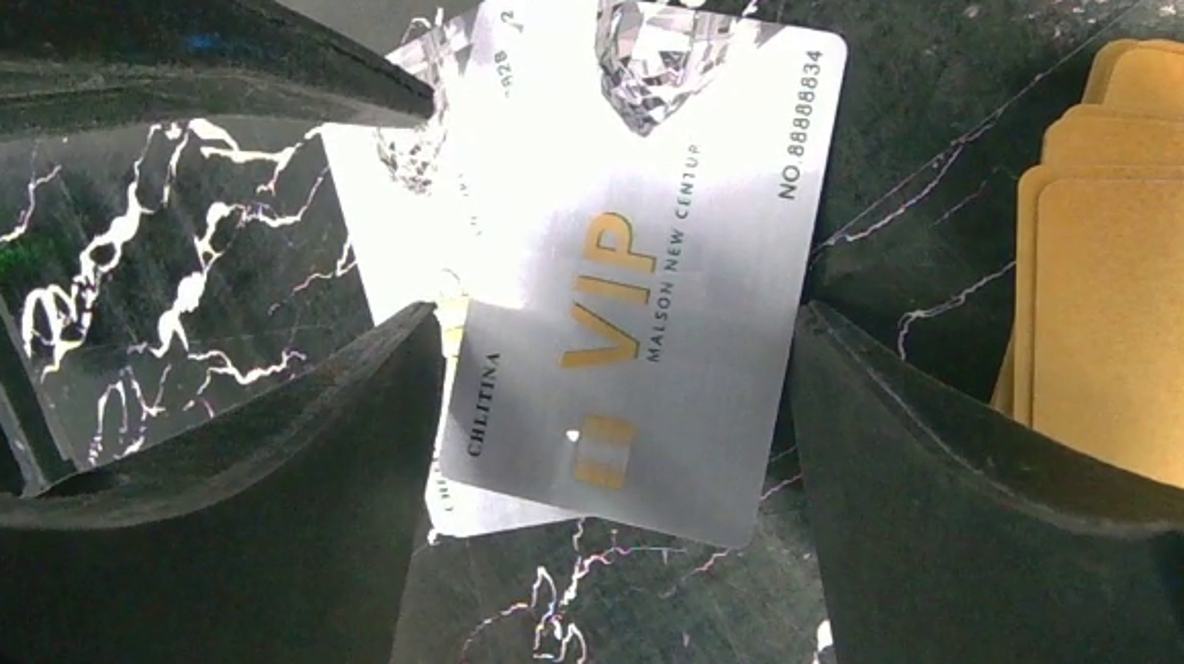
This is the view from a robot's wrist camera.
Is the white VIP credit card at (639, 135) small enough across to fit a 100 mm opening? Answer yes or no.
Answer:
yes
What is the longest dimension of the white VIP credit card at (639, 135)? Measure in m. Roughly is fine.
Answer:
about 0.09 m
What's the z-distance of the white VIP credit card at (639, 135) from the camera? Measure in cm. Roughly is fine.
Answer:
about 15 cm
